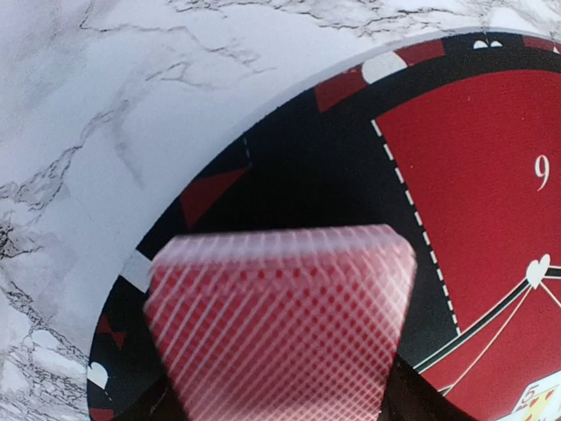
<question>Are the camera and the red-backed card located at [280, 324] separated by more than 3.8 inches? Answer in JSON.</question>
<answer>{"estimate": false}</answer>
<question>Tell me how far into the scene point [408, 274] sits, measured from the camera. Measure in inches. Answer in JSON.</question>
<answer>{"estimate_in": 2.7}</answer>
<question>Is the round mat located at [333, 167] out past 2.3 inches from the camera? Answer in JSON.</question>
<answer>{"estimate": true}</answer>
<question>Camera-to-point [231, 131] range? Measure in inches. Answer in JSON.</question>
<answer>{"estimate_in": 3.1}</answer>
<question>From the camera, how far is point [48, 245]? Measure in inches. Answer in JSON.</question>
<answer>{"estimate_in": 3.2}</answer>
